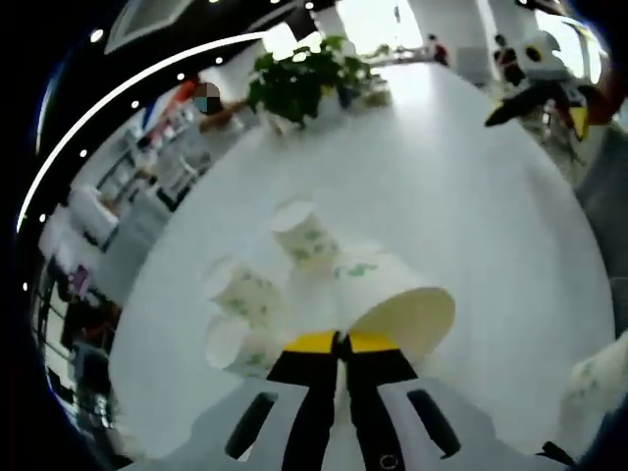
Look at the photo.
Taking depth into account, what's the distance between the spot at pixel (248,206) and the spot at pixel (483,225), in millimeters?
436 mm.
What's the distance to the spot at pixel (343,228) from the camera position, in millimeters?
290 mm.
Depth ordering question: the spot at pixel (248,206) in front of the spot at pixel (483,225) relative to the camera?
No.
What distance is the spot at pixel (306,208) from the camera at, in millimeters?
210 mm.
